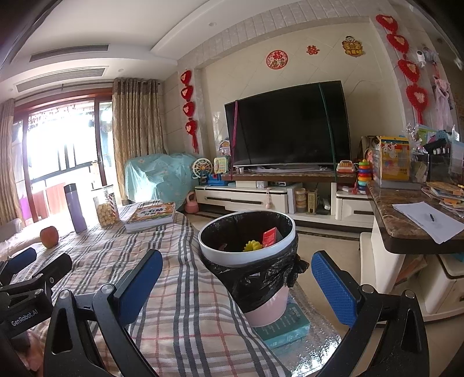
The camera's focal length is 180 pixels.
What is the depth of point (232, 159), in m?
1.808
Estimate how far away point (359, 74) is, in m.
1.009
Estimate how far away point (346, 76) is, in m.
1.097
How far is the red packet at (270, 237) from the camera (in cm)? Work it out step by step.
Real span ≈ 4.1 cm
Edges: (262, 242), (279, 232)
Span in the image = √((279 - 262)² + (242 - 232)²) = 20 px
Depth = focal length · real span / span in the image = 180 · 4.1 / 20 = 36.9 cm
